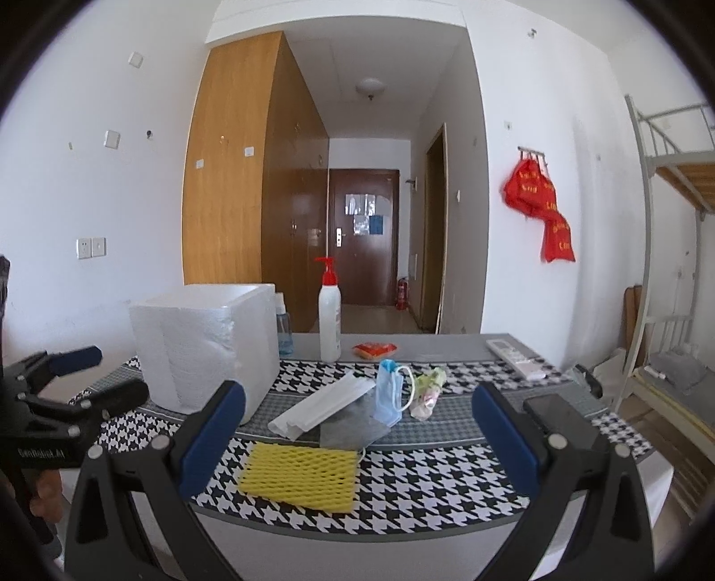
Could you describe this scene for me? A table with a black and white patterned cloth holds a white foam box, a bottle and several small items, with black gripper parts reaching in from the edges. Behind it are a tall wooden cupboard, a dark door at the end of a short hallway, and a metal bunk bed on the right.
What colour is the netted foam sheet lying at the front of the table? The netted foam sheet is yellow.
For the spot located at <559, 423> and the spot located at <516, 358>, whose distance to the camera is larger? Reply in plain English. The spot located at <516, 358> is deeper.
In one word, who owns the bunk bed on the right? I can't tell who owns it from a photo.
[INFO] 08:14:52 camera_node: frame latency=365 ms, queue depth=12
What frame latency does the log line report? 365 ms
